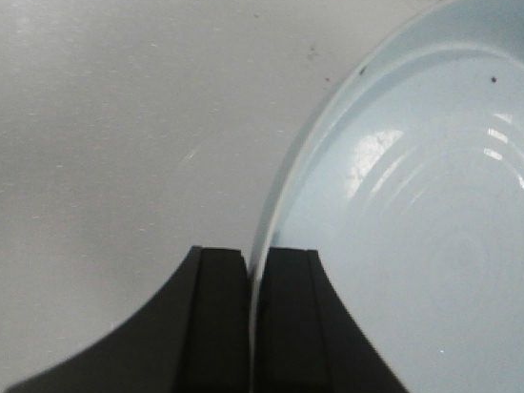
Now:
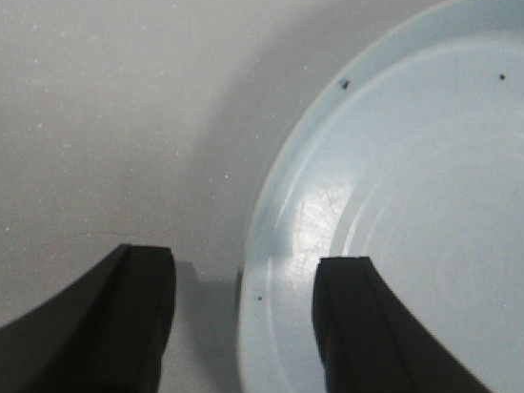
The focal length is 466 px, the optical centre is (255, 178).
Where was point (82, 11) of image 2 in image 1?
[253, 144]
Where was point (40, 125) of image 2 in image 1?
[224, 199]
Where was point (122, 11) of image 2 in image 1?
[271, 145]
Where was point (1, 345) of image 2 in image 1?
on the gripper
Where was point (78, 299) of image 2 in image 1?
on the gripper
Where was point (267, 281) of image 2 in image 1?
hidden
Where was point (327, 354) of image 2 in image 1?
on the gripper
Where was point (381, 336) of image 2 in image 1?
on the gripper
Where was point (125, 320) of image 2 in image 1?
on the gripper
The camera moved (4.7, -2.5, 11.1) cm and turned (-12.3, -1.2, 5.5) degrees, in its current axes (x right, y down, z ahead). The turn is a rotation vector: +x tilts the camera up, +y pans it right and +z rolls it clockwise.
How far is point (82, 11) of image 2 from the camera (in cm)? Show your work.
In image 1: (253, 144)
Lens distortion: small
With the camera's turn undone = (253, 144) rotated by (12.3, 1.2, -5.5) degrees = (255, 40)
Shift in x = 255 - 82 = 173 px
Pixels from centre = 255 - 255 = 0 px
Depth = (focal length × move right - pixels from centre × move ahead) / shift = (466 × 4.7 - 0 × 11.1) / 173 = (2190.2 - 0) / 173 = 2190.2 / 173 = 12.7 cm
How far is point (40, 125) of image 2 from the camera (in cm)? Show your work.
In image 1: (224, 199)
Lens distortion: small
With the camera's turn undone = (224, 199) rotated by (12.3, 1.2, -5.5) degrees = (231, 101)
Shift in x = 231 - 40 = 191 px
Pixels from centre = 231 - 255 = -24 px
Depth = (focal length × move right - pixels from centre × move ahead) / shift = (466 × 4.7 - (-24) × 11.1) / 191 = (2190.2 - (-266.4)) / 191 = 2456.6 / 191 = 12.9 cm
